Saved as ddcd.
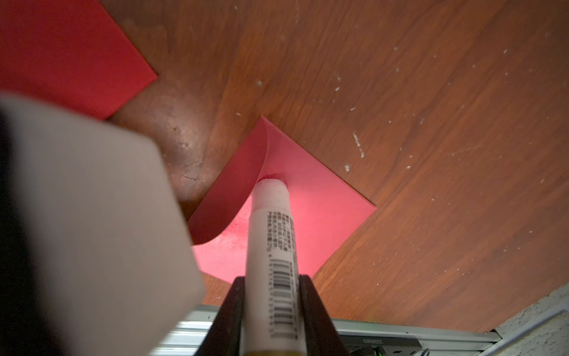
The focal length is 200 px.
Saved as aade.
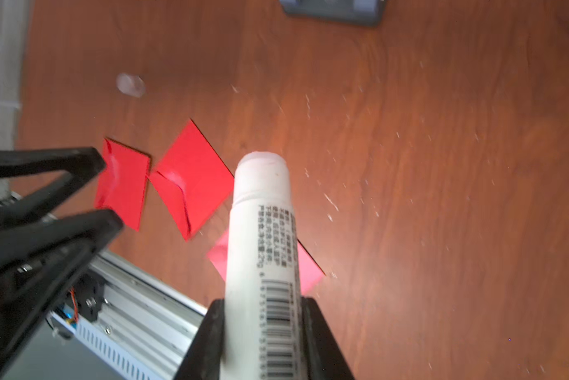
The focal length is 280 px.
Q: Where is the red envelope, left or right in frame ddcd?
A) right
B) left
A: B)
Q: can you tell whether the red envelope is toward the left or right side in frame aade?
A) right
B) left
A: B)
